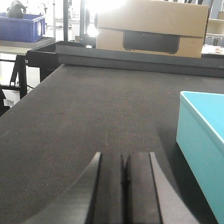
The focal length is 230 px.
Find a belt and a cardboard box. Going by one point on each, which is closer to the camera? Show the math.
Belt: at (70, 121), depth ≈ 51.9 cm
Cardboard box: at (151, 28), depth ≈ 96.9 cm
Compare the depths: 51.9 < 96.9
Answer: belt
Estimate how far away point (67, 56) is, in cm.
104.8
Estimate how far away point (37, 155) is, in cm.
38.9
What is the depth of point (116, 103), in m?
0.646
